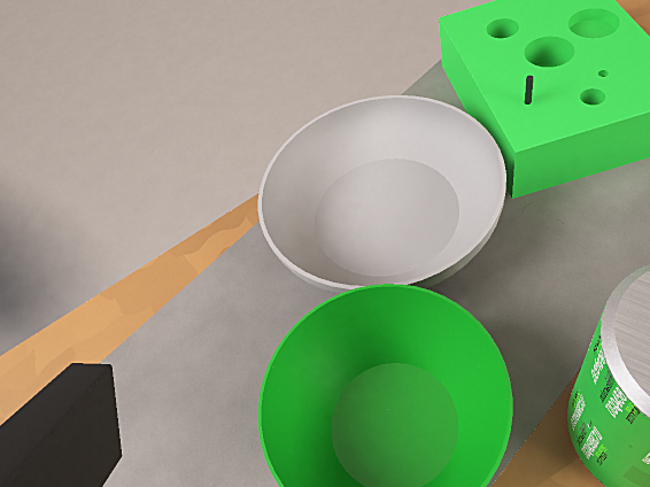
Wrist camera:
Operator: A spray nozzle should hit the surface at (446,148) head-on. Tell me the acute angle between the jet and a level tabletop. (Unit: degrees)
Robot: 53
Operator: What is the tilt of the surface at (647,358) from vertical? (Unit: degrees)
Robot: 90
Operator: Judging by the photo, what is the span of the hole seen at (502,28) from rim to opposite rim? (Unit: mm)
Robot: 23
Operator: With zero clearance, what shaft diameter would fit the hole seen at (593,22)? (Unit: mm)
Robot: 34
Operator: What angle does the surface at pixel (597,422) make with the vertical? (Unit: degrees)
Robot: 0
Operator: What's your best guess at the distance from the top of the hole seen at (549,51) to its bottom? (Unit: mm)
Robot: 24
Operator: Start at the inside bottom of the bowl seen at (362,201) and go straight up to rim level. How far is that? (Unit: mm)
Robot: 35
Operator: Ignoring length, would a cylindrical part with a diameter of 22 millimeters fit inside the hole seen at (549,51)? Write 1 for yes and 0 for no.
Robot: 1
